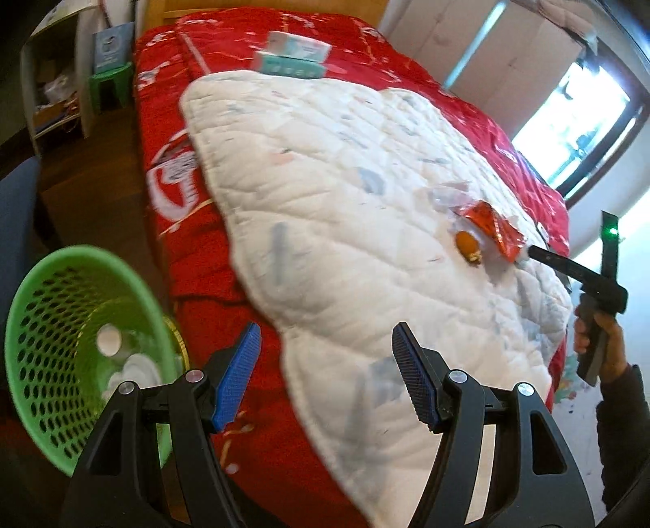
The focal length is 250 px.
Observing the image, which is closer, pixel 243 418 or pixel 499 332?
pixel 243 418

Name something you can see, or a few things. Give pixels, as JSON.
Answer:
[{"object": "green perforated plastic wastebasket", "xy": [49, 337]}]

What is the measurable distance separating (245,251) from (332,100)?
341mm

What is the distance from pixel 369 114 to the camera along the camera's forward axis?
41.0 centimetres

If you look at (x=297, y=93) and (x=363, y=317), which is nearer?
(x=363, y=317)

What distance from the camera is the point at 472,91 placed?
1.380 metres

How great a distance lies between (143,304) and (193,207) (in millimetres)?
122

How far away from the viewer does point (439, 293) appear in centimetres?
20.8

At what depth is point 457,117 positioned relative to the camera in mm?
919

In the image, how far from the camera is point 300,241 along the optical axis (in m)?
0.190

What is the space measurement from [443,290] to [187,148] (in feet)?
1.205

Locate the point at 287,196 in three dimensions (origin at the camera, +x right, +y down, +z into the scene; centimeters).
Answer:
(-3.3, -5.6, 20.7)

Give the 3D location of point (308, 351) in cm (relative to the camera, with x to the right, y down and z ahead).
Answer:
(-1.3, 6.3, 17.1)

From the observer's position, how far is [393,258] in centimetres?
20.8

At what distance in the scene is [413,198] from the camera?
0.290m

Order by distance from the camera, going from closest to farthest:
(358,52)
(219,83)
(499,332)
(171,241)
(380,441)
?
1. (380,441)
2. (499,332)
3. (171,241)
4. (219,83)
5. (358,52)

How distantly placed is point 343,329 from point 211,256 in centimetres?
15.2

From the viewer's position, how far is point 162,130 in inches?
12.34
